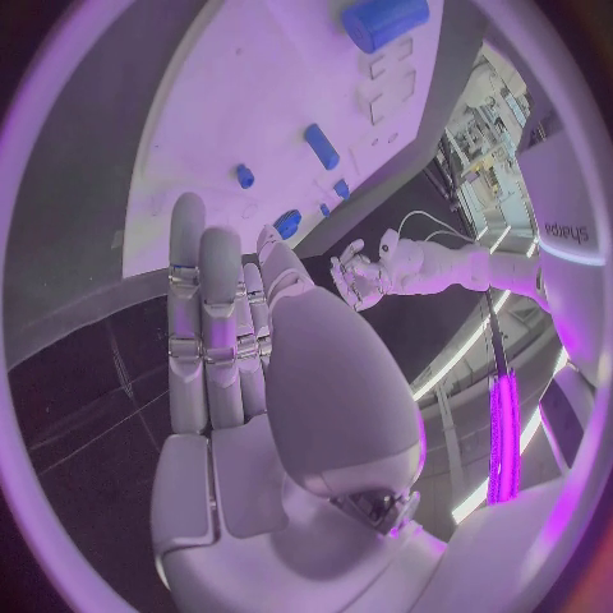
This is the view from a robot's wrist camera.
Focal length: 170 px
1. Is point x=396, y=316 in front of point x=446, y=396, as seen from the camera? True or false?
true
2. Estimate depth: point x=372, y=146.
22.0 cm
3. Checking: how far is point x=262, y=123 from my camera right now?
10.6 cm
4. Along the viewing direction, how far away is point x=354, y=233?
74.4 cm
